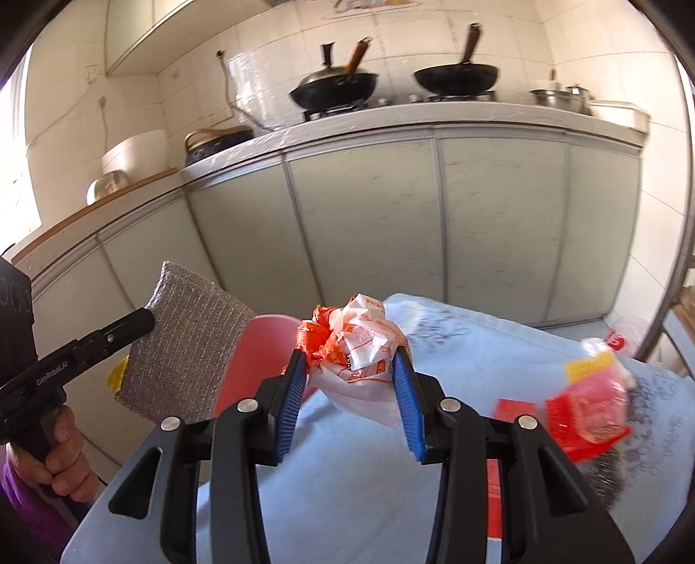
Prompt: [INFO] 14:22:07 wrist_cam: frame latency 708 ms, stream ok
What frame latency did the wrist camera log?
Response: 708 ms

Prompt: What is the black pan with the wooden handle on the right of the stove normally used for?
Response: It is normally used for frying or cooking food on a stove.

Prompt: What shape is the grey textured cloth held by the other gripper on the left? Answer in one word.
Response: Rectangular

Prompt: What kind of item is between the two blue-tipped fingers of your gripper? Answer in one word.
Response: Bag

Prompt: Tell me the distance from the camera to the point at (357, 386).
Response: It's about 11.7 cm away.

